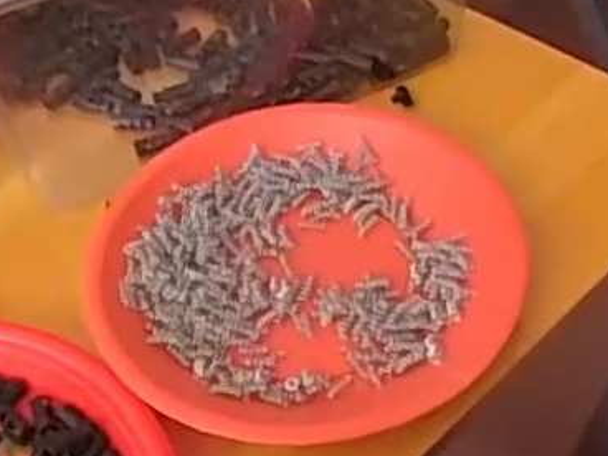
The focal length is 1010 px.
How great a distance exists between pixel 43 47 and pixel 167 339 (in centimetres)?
23.8

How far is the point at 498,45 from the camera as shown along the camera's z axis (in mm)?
577

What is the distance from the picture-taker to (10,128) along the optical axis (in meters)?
0.572

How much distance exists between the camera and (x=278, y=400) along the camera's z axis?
1.415 feet

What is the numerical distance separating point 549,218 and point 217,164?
0.552 ft

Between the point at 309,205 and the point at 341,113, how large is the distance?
2.12 inches

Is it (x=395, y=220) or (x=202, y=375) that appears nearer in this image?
(x=202, y=375)

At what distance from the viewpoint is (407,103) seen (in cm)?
56.1

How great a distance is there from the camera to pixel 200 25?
60.5cm

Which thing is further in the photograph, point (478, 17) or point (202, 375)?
point (478, 17)

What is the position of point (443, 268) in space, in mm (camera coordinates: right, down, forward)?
(64, 19, 465)

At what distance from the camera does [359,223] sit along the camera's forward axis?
0.497 meters

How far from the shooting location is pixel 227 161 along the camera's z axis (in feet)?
1.707

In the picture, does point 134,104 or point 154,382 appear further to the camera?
point 134,104

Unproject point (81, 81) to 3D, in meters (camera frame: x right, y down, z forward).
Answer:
(-0.126, -0.083, 0.573)

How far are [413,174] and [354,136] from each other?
0.039m

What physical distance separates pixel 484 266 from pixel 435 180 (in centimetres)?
5.9

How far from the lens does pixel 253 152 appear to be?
0.519 metres

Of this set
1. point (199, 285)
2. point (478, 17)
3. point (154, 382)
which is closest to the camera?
point (154, 382)

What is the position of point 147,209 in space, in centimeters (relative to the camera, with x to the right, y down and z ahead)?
(-7.8, -0.9, 49.9)

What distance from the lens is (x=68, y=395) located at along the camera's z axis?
43.5 centimetres

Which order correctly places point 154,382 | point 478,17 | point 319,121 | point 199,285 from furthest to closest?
point 478,17
point 319,121
point 199,285
point 154,382

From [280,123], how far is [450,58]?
0.367 ft
